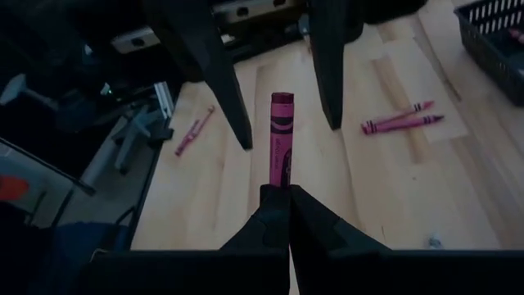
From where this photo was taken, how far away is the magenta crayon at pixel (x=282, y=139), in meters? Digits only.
0.098
